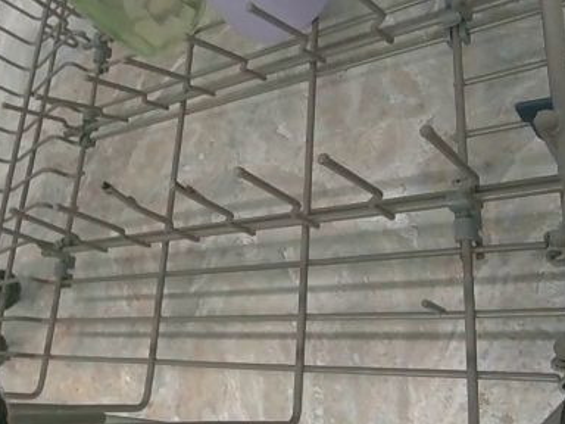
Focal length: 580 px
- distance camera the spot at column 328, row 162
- Estimated at 33.5cm.
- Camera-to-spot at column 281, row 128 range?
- Its depth is about 39.6cm.
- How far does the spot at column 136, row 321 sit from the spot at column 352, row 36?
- Roughly 25.4cm in a straight line.
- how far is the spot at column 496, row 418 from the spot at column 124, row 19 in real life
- ~32.6cm
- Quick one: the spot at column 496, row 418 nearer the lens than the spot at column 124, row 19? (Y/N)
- Y
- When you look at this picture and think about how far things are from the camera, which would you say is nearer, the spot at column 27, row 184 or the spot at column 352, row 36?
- Looks like the spot at column 352, row 36.
